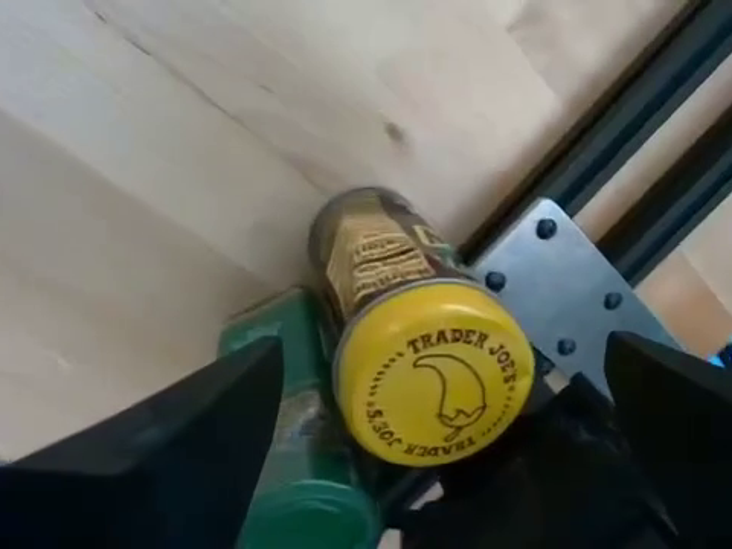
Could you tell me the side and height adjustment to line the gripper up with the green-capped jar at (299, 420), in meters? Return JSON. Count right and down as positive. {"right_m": -0.039, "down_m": 0.035}
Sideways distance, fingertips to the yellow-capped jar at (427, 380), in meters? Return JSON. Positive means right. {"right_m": -0.003}
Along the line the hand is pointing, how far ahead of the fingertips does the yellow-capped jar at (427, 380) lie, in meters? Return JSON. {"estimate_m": 0.009}
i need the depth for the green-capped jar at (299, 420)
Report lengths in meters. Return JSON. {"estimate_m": 0.144}
